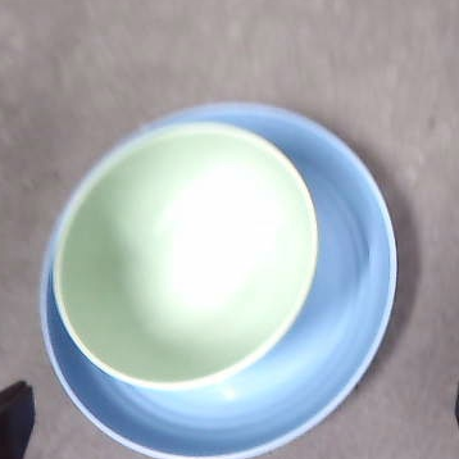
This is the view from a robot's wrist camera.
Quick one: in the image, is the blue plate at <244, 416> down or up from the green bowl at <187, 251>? down
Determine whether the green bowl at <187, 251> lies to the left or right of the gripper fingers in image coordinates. left
